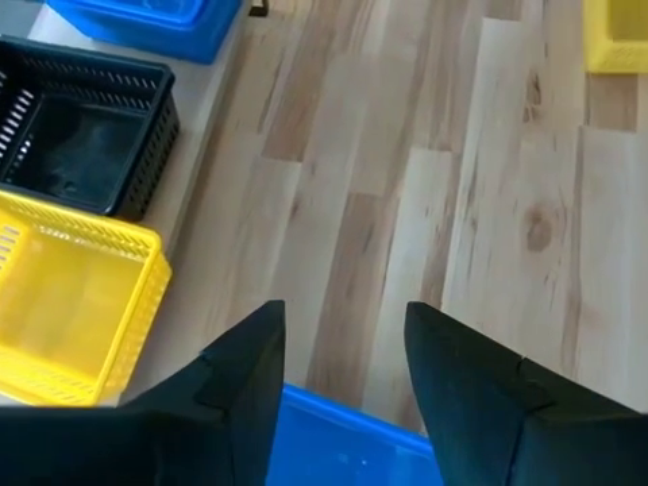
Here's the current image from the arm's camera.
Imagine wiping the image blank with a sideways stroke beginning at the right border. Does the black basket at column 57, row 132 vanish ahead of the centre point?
No
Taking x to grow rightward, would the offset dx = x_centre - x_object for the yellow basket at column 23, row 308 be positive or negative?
Positive
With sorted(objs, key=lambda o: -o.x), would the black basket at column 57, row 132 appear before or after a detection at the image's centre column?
After
